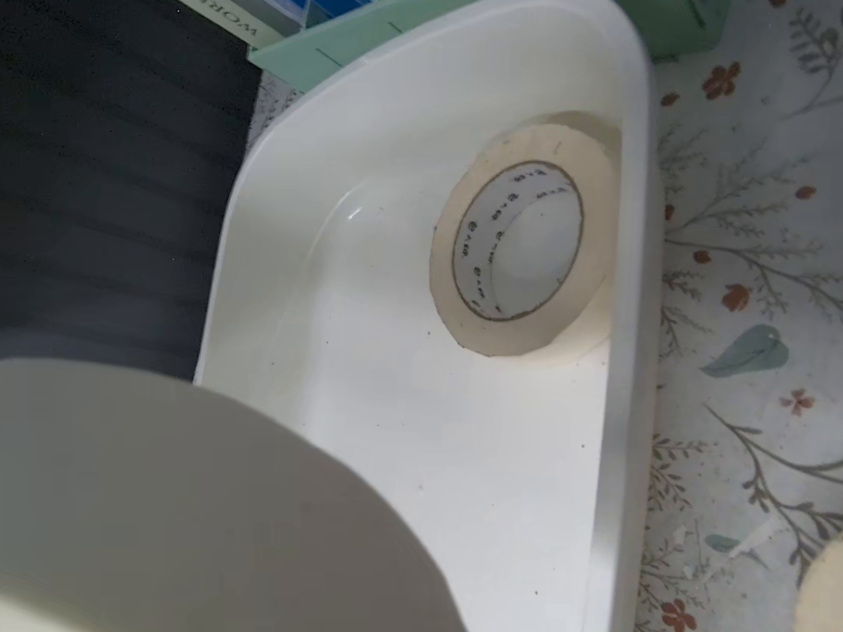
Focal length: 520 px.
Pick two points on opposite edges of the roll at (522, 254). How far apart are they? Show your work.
True size ≈ 12.2 cm
Opposite edges: (515, 356), (532, 124)
Apparent size = √((532 - 515)² + (356 - 124)²) = 233 px
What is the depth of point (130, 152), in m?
0.528
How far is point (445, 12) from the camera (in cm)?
28.0
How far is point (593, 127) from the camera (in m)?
0.284
